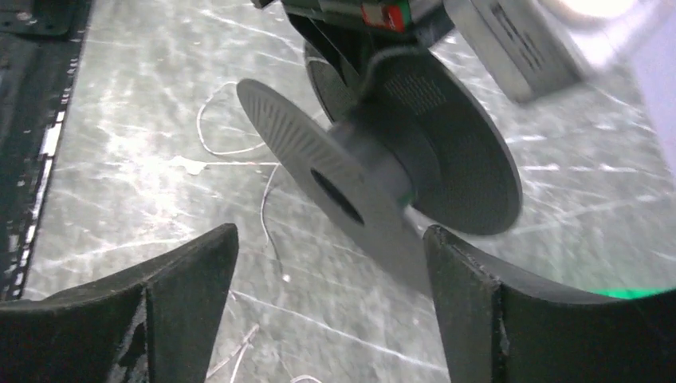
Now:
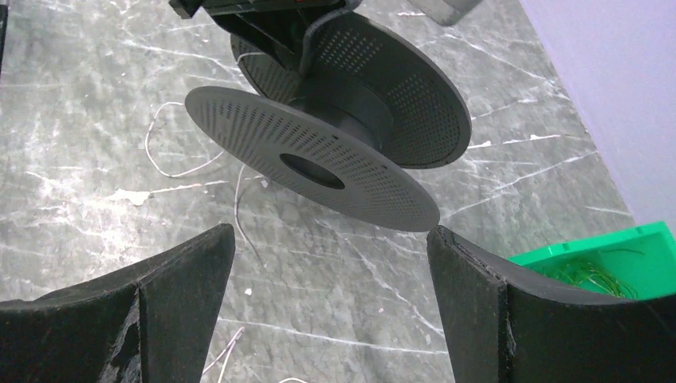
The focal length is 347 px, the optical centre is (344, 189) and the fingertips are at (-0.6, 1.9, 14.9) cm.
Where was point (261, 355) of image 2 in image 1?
[290, 343]
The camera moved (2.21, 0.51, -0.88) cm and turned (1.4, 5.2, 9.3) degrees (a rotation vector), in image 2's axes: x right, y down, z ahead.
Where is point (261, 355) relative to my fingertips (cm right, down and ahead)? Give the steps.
Match in image 1: (290, 343)
Lens distortion: small
With the camera's turn undone = (290, 343) rotated by (-1.4, -5.2, -9.3) degrees = (284, 365)
Disparity in x = 284 - 261 = 23 px
Pixels from centre = 284 - 344 = -60 px
Depth = (focal length * move right - pixels from centre * move ahead) / disparity = (347 * 2.21 - (-60) * (-0.88)) / 23 = (766.87 - 52.8) / 23 = 714.07 / 23 = 31.0 cm
Right of the camera = (x - centre x) * depth / focal length = (261 - 344) * 31.0 / 347 = -7.4 cm
Down from the camera = (y - centre y) * depth / focal length = (355 - 189) * 31.0 / 347 = 14.8 cm
From the fingertips = (right, down, depth) - fingertips = (-7.4, 14.8, 31.0) - (-0.6, 1.9, 14.9) = (-6.8, 12.9, 16.1) cm
Between the fingers? no
